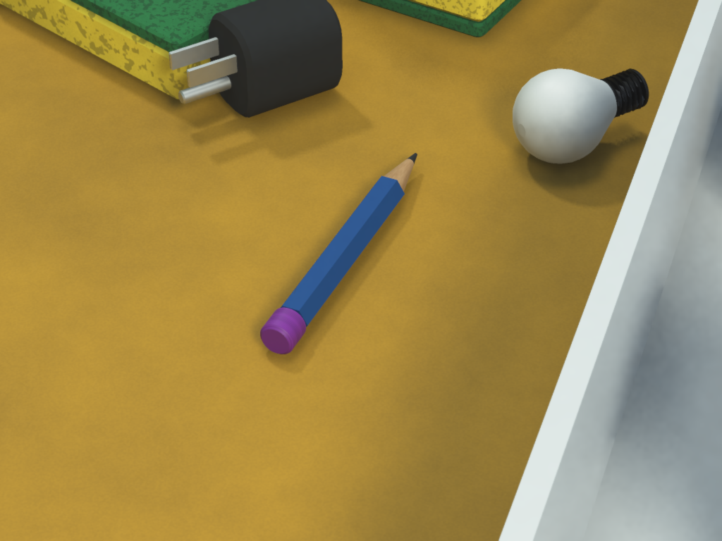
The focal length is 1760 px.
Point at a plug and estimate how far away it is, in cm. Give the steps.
Position in the image: (265, 55)
Edge pixels: (187, 79), (341, 31)
Apparent size = √((341 − 187)² + (79 − 31)²) = 161 px
Physical size ≈ 5.5 cm
Depth = focal length × physical size / apparent size = 1760 × 5.5 / 161 = 60.1 cm
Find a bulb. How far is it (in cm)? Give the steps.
Position in the image: (572, 111)
Edge pixels: (580, 73), (580, 158)
Apparent size = 158 − 73 = 85 px
Physical size ≈ 2.7 cm
Depth = focal length × physical size / apparent size = 1760 × 2.7 / 85 = 55.9 cm
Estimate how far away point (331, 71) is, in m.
0.603
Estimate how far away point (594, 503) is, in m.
0.460
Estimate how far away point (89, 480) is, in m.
0.471
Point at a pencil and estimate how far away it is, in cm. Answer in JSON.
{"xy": [335, 261], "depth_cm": 52.7}
